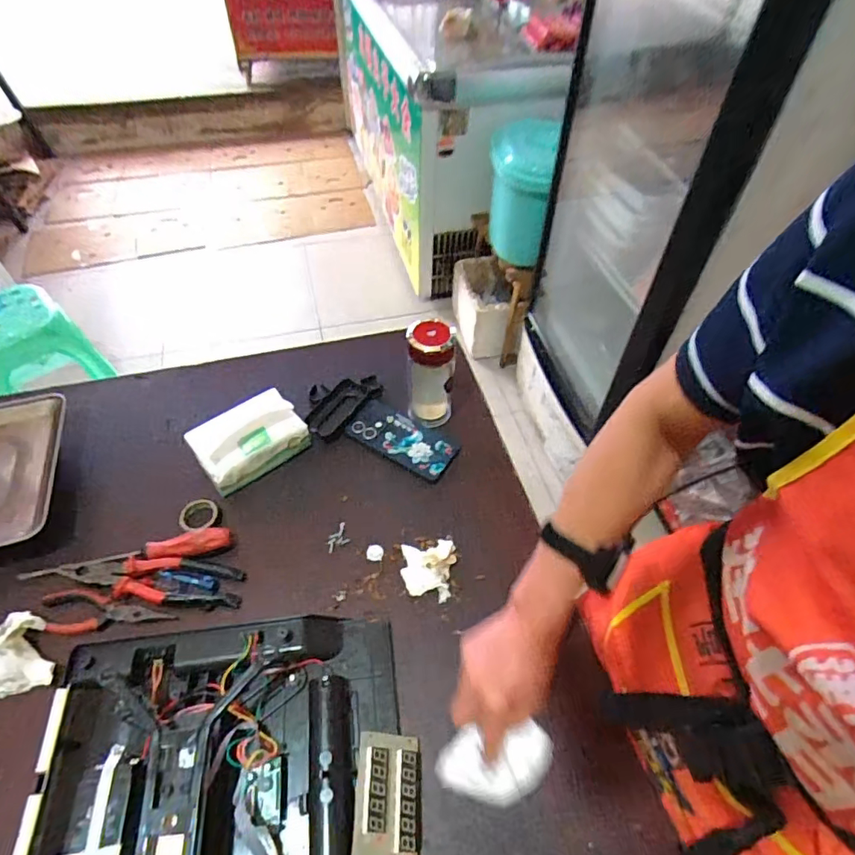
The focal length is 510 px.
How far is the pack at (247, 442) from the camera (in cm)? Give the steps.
Edge pixels: (201, 467), (296, 413)
Real span parallel to the image plane ≈ 15.2 cm
Apparent span = √((296 - 201)² + (467 - 413)²) = 109 px
Depth = focal length × real span / apparent span = 510 × 15.2 / 109 = 71.1 cm
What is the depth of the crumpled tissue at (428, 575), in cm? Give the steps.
Edge pixels: (439, 539), (439, 603)
Real span parallel to the image plane ≈ 7.9 cm
Apparent span = 603 - 539 = 64 px
Depth = focal length × real span / apparent span = 510 × 7.9 / 64 = 63.0 cm
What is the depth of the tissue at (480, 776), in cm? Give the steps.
Edge pixels: (435, 763), (551, 763)
Real span parallel to the image plane ≈ 11.5 cm
Apparent span = 551 - 435 = 116 px
Depth = focal length × real span / apparent span = 510 × 11.5 / 116 = 50.6 cm
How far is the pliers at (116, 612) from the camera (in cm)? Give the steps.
Edge pixels: (47, 633), (167, 613)
Real span parallel to the image plane ≈ 14.1 cm
Apparent span = √((167 - 47)² + (633 - 613)²) = 122 px
Depth = focal length × real span / apparent span = 510 × 14.1 / 122 = 58.9 cm
